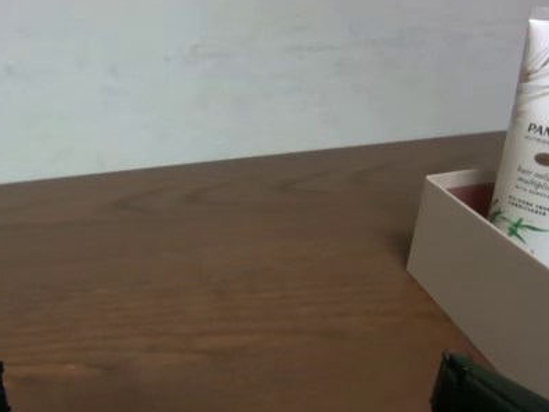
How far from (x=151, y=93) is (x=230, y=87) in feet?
0.33

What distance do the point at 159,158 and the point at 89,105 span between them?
0.375ft

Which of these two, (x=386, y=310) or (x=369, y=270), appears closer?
(x=386, y=310)

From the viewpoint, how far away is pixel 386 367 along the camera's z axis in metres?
0.32

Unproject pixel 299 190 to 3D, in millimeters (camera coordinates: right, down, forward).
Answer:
(28, -19, 552)

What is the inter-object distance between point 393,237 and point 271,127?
9.66 inches

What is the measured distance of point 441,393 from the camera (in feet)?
0.32

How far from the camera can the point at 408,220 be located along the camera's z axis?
1.618 feet

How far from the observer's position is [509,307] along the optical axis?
300mm

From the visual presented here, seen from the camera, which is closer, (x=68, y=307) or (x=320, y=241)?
(x=68, y=307)

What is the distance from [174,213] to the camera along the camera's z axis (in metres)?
0.50

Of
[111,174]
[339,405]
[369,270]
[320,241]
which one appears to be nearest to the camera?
[339,405]

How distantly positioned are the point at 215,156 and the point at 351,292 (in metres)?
0.31

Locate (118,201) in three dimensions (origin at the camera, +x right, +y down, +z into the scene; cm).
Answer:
(-18.8, -0.6, 52.1)

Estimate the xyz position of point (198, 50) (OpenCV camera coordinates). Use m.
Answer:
(-0.094, -0.190, 0.548)

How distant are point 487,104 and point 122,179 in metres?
0.54

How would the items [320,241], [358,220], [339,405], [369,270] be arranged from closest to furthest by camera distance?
[339,405] < [369,270] < [320,241] < [358,220]

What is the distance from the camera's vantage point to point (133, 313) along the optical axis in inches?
13.92

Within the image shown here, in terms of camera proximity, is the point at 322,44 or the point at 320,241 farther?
the point at 322,44

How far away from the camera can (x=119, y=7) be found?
1.639 ft

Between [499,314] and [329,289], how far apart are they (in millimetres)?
126

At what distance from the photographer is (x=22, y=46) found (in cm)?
48.8

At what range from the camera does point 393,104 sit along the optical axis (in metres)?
0.66
